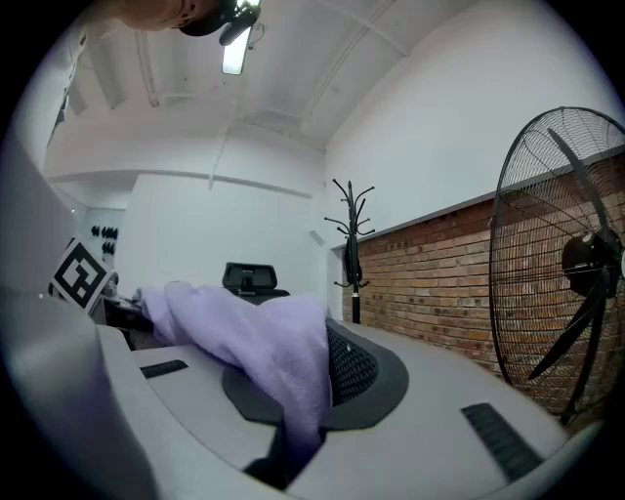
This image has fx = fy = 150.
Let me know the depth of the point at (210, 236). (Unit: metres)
~1.30 m
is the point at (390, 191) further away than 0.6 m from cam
Yes
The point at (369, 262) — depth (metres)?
~1.32 m
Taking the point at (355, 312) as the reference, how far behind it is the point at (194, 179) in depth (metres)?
~0.47 m
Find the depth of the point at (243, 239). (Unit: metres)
~1.44 m
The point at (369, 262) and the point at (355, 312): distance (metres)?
~0.62 m
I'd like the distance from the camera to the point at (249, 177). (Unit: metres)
~1.53 m
